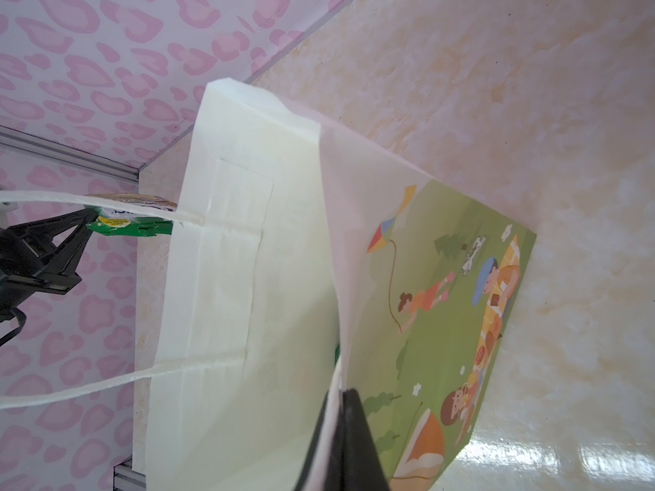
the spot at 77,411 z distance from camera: 68.2 cm.
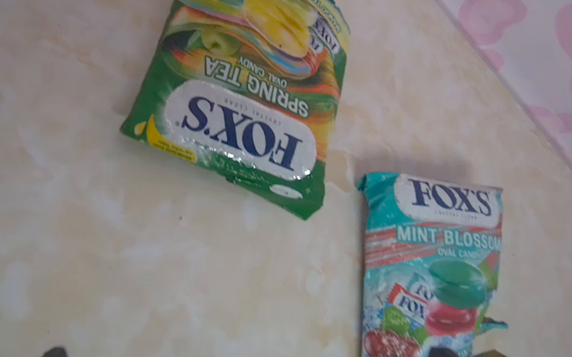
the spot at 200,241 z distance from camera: 22.2 cm.
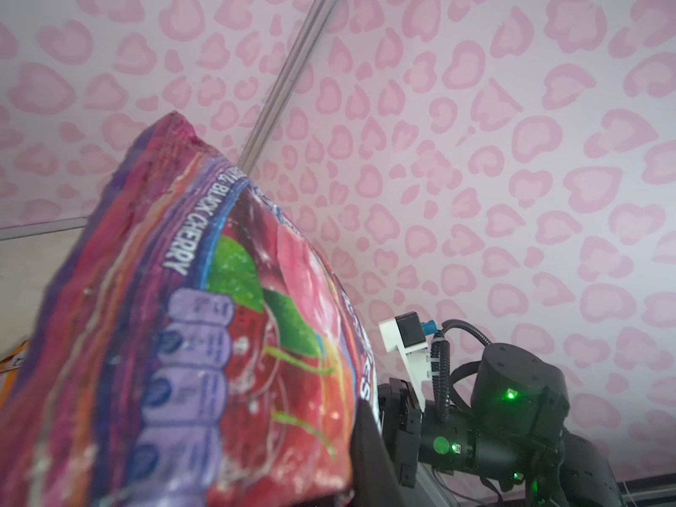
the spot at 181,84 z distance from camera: 52.7 cm.
